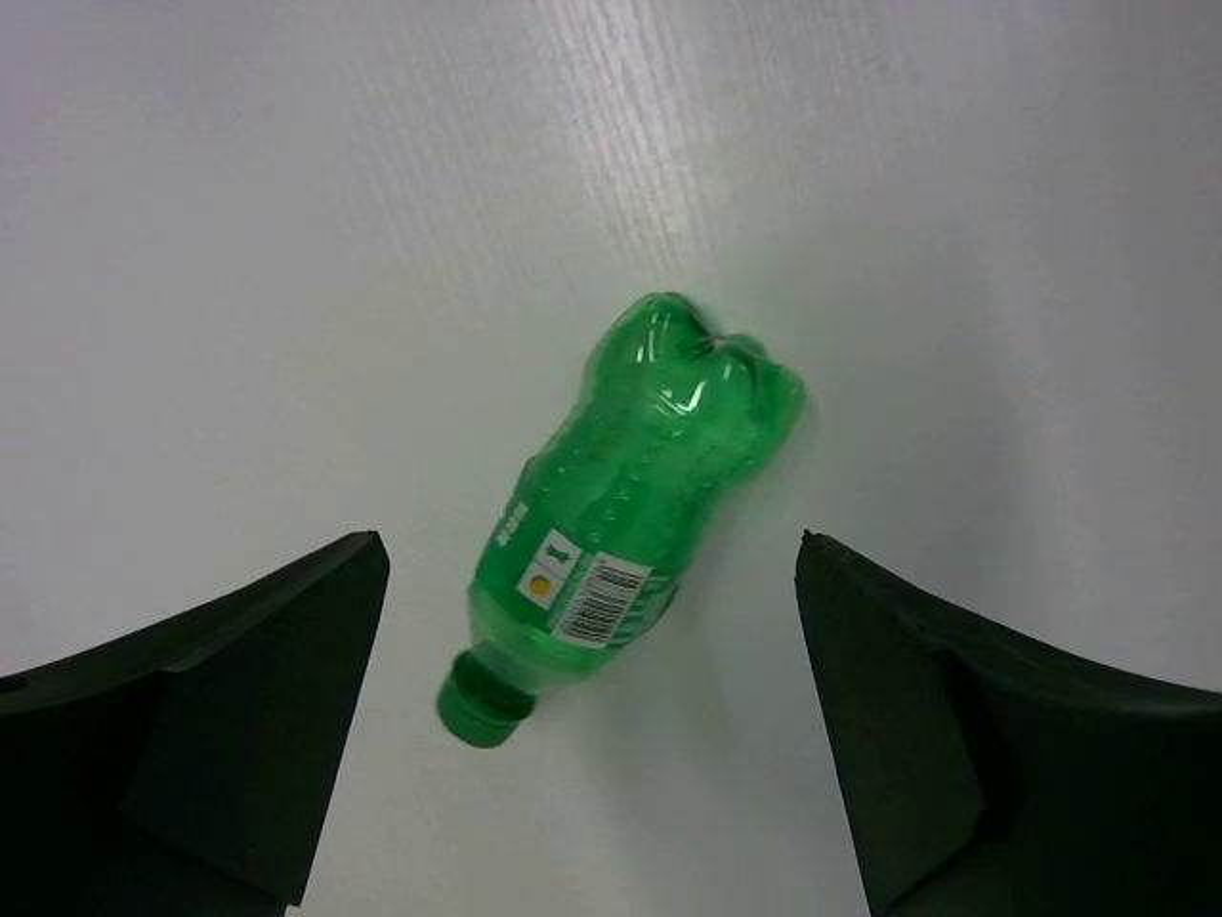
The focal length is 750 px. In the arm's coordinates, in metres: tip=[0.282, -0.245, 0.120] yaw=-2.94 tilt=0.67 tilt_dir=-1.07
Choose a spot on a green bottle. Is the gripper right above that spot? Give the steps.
Green bottle: at (684, 409)
Where the gripper would land: (641, 479)
Offset right in the picture ≈ 0.011 m
Offset up in the picture ≈ 0.019 m
Picture right, in the arm's axes = (cos(yaw), sin(yaw)) = (cos(-2.94), sin(-2.94)) = (-0.980, -0.200)
Picture up, in the arm's axes = (-sin(yaw), cos(yaw)) = (0.200, -0.980)
Move = offset right × picture right + offset up × picture up = 0.011 × (-0.980, -0.200) + 0.019 × (0.200, -0.980) = (-0.007, -0.021) m
Goal = tip + move = (0.282, -0.245) + (-0.007, -0.021) = (0.275, -0.266) m
Length of the move = √((-0.007)² + (-0.021)²) = 0.022 m
Lined up (within 0.02 m)? 0.022 ≥ 0.02, so no
